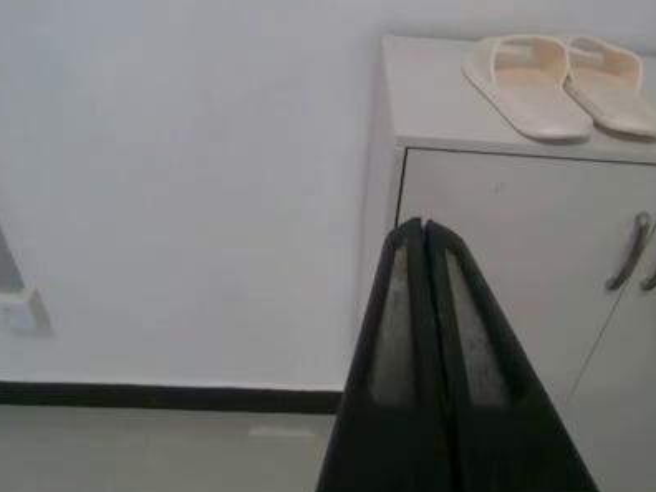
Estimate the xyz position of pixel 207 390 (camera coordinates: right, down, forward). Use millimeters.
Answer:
(-164, 200, 763)

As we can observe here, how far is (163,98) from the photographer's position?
528 mm

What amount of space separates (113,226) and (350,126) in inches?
11.15

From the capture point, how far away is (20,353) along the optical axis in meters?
0.737

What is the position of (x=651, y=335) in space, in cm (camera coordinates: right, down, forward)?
(26.8, 7.4, 41.9)

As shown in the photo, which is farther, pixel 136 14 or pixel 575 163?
pixel 136 14

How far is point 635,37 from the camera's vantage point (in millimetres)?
492

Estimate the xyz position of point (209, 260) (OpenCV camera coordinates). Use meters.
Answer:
(-0.134, 0.017, 0.638)

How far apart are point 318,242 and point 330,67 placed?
0.197 meters

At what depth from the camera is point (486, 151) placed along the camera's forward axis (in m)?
0.321

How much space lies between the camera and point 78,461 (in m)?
0.735

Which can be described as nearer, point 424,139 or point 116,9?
point 424,139

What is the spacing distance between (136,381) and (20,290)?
0.193m

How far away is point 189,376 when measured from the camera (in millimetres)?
758

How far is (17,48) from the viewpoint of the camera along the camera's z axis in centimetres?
50.7

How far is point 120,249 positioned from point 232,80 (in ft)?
0.797

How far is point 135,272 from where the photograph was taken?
2.133ft

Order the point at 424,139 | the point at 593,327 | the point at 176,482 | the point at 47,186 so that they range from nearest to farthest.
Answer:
1. the point at 424,139
2. the point at 593,327
3. the point at 47,186
4. the point at 176,482

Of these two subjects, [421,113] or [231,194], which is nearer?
[421,113]

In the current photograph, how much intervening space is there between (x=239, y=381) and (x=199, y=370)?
0.186ft

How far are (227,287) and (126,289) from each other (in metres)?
0.119

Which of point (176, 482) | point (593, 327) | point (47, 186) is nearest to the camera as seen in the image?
point (593, 327)

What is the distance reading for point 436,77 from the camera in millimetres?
399
